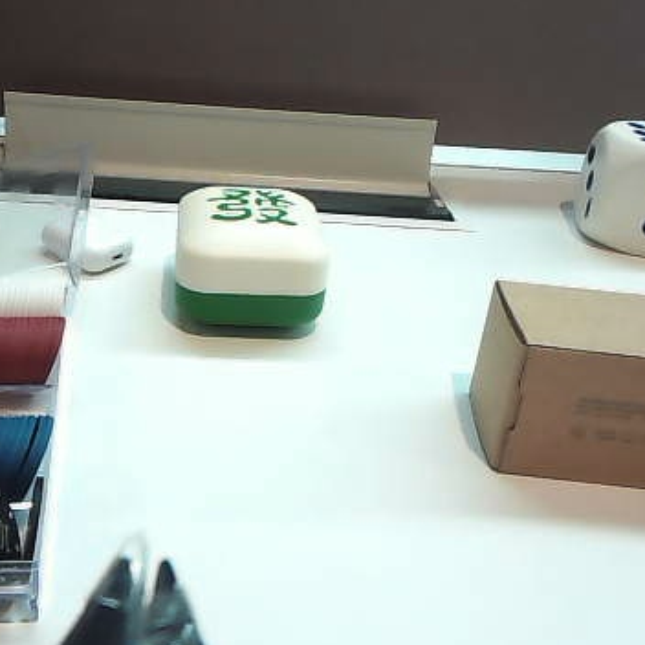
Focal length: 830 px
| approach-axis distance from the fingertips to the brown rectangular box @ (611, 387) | 22.3 centimetres |
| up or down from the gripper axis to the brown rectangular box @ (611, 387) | down |
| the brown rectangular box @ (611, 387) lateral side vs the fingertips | right |
